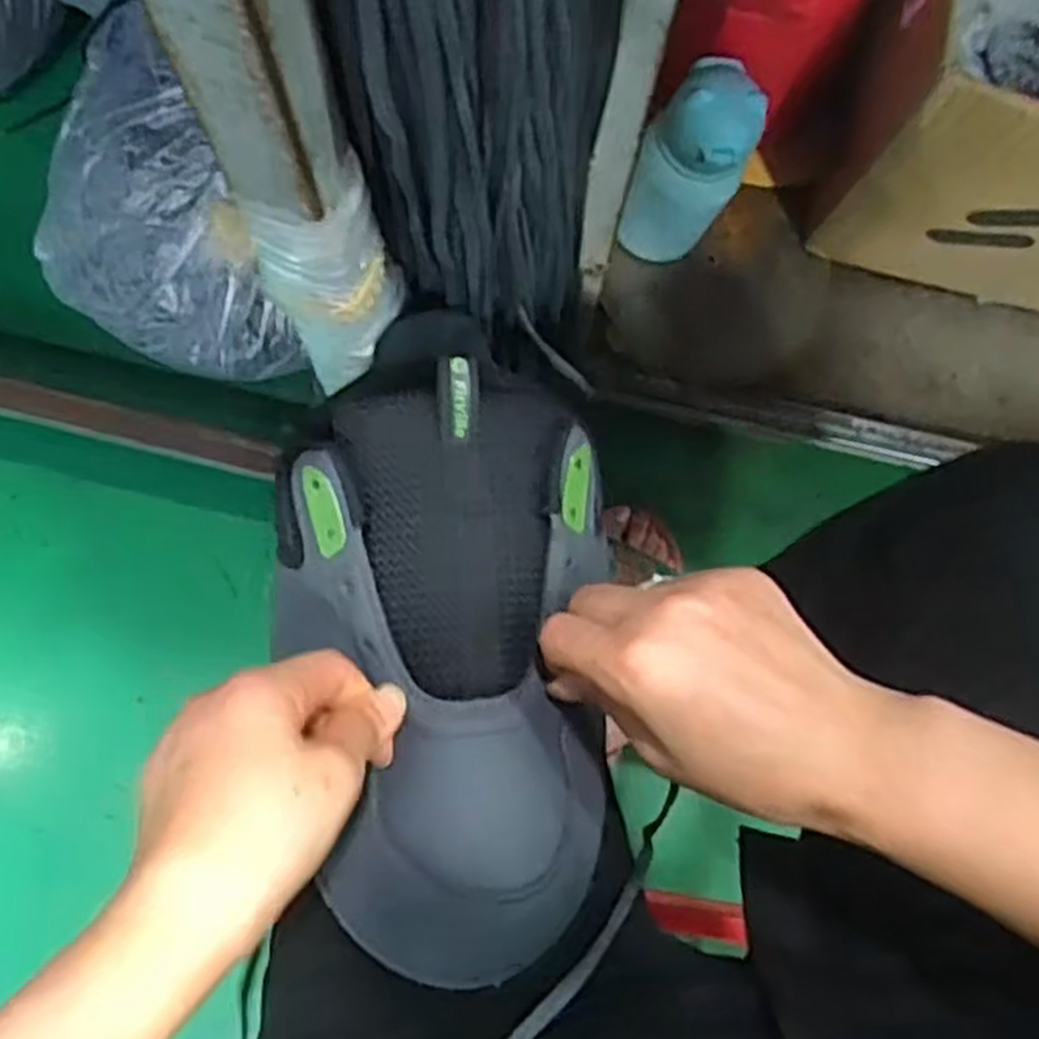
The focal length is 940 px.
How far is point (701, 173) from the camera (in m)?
0.684
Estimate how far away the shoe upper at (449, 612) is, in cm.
38.1
